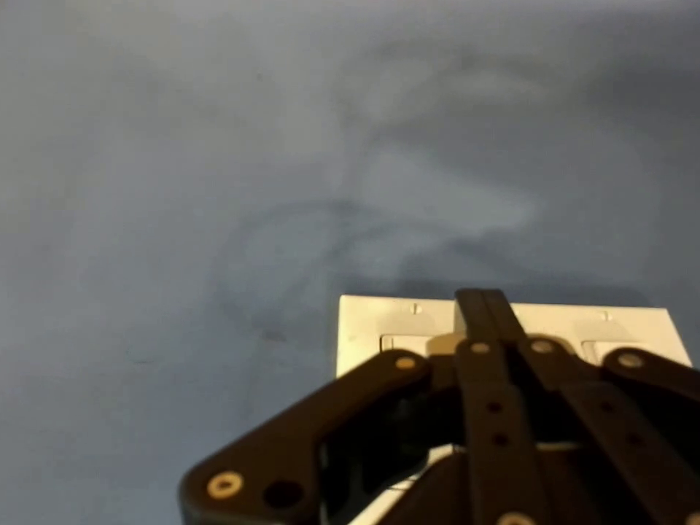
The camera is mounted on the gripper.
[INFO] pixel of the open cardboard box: Not in view
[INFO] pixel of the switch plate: (416, 320)
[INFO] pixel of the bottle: Not in the image
